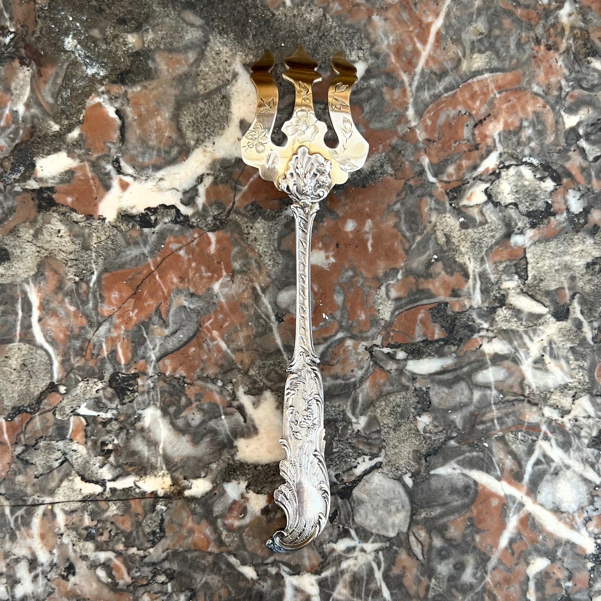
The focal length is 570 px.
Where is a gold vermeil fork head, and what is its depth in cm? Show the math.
Pixel: (303, 129)
Edge pixels: (296, 49), (309, 203)
Size in pixels = sqrt((309 - 296)^2 + (203 - 49)^2) = 155 px
Physical size: about 4.9 cm
Distance from the camera = focal length * physical size / size in pixels = 570 * 4.9 / 155 = 18.0 cm
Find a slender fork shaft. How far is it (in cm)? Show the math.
Pixel: (303, 415)
Edge pixels: (298, 547), (306, 206)
Size in pixels = sqrt((306 - 298)^2 + (547 - 206)^2) = 341 px
Physical size: about 10.3 cm
Distance from the camera = focal length * physical size / size in pixels = 570 * 10.3 / 341 = 17.2 cm
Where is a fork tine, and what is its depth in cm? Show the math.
Pixel: (302, 77)
Edge pixels: (298, 44), (307, 110)
Size in pixels = sqrt((307 - 298)^2 + (110 - 44)^2) = 67 px
Physical size: about 2.1 cm
Distance from the camera = focal length * physical size / size in pixels = 570 * 2.1 / 67 = 17.9 cm
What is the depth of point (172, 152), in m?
0.185
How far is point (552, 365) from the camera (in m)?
0.186
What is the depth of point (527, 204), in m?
0.187
